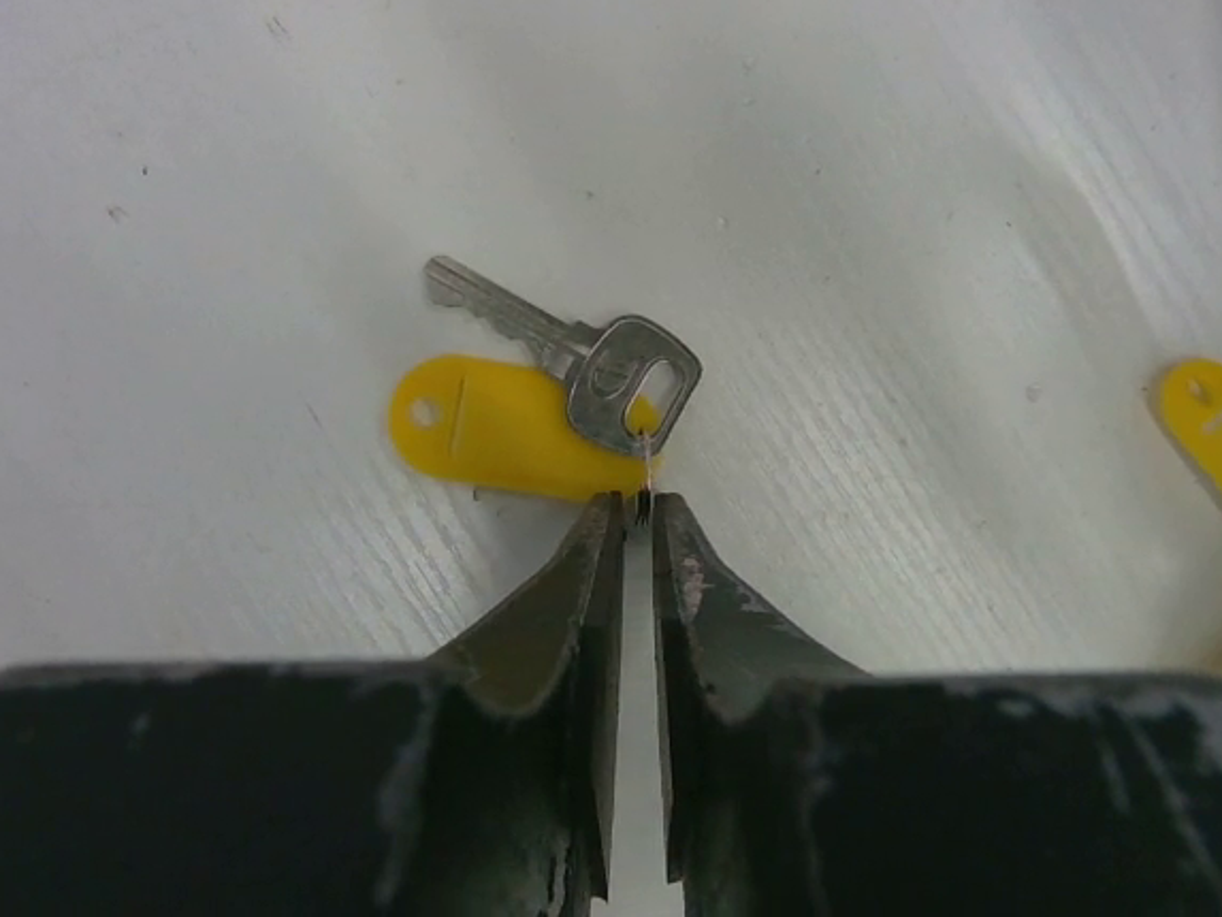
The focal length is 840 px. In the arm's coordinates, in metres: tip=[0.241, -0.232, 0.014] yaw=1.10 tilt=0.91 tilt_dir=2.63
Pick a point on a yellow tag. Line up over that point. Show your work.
Yellow tag: at (472, 421)
Spot straight below the gripper: (635, 511)
Gap right in the image ≈ -0.028 m
Gap up in the image ≈ 0.016 m
Image right, in the arm's axes = (cos(yaw), sin(yaw)) = (cos(1.10), sin(1.10)) = (0.454, 0.891)
Image up, in the arm's axes = (-sin(yaw), cos(yaw)) = (-0.891, 0.454)
Move = gap right × image right + gap up × image up = -0.028 × (0.454, 0.891) + 0.016 × (-0.891, 0.454) = (-0.027, -0.018) m
New position = tip + move = (0.241, -0.232) + (-0.027, -0.018) = (0.214, -0.250) m
Length of the move = √((-0.027)² + (-0.018)²) = 0.032 m
Lined up before moving (within 0.02 m)? 0.032 ≥ 0.02, so no
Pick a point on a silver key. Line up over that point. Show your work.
Silver key: at (604, 363)
Spot straight below the gripper: (635, 511)
Gap right in the image ≈ -0.005 m
Gap up in the image ≈ 0.027 m
Image right, in the arm's axes = (cos(yaw), sin(yaw)) = (cos(1.10), sin(1.10)) = (0.454, 0.891)
Image up, in the arm's axes = (-sin(yaw), cos(yaw)) = (-0.891, 0.454)
Move = gap right × image right + gap up × image up = -0.005 × (0.454, 0.891) + 0.027 × (-0.891, 0.454) = (-0.026, 0.008) m
New position = tip + move = (0.241, -0.232) + (-0.026, 0.008) = (0.215, -0.224) m
Length of the move = √((-0.026)² + 0.008²) = 0.027 m
Lined up before moving (within 0.02 m)? 0.027 ≥ 0.02, so no
